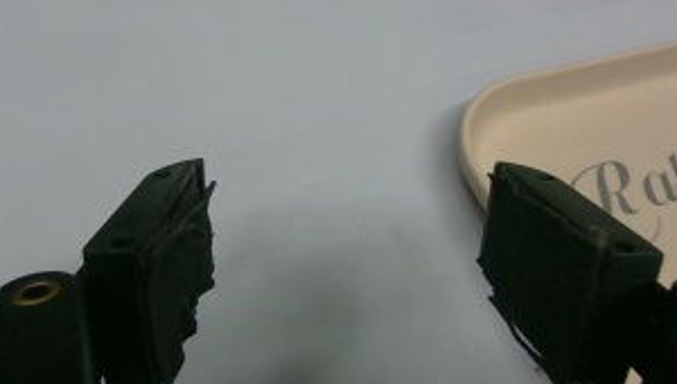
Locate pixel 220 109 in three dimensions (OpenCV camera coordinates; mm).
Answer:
(-46, -32, 186)

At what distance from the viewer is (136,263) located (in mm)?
67

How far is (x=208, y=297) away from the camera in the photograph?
14.4 centimetres

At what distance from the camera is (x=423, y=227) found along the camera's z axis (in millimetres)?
163

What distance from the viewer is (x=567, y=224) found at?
0.264 ft

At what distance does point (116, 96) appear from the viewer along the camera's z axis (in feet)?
0.612

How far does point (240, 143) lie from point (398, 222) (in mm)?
63

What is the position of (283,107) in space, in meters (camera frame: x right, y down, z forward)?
(-0.022, -0.033, 0.188)

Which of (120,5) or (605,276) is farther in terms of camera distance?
(120,5)

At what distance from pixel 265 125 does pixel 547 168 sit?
102 mm

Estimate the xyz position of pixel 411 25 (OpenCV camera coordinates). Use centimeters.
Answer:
(3.2, -7.4, 21.9)

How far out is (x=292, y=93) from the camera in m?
0.192

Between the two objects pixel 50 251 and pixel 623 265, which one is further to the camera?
pixel 50 251

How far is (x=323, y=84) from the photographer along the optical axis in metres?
0.196

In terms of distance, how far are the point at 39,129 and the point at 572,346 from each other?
183mm

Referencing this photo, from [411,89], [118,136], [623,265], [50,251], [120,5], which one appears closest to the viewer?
[623,265]

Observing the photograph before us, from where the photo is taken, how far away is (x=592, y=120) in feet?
0.619

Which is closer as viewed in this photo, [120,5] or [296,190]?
[296,190]

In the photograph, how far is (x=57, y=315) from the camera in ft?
0.199

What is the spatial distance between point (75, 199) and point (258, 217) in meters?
0.063

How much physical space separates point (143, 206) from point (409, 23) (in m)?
0.172

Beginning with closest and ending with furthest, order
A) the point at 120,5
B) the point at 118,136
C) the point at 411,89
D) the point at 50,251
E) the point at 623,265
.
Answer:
the point at 623,265 < the point at 50,251 < the point at 118,136 < the point at 411,89 < the point at 120,5

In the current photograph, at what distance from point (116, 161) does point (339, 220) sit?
8.2 cm
